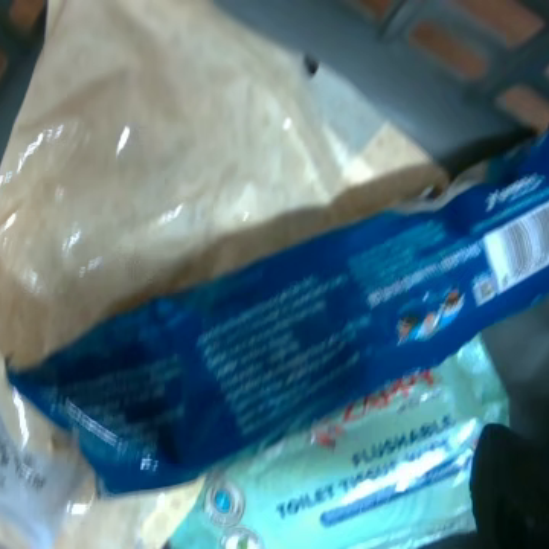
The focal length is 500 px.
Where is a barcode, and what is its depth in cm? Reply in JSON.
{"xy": [546, 234], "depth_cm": 14.3}
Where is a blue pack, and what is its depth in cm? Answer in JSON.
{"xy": [211, 371], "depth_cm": 13.5}
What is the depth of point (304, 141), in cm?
16.5
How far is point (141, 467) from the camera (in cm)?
12.8
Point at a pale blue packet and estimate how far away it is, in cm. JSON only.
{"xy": [357, 485], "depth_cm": 15.9}
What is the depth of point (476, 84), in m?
0.163
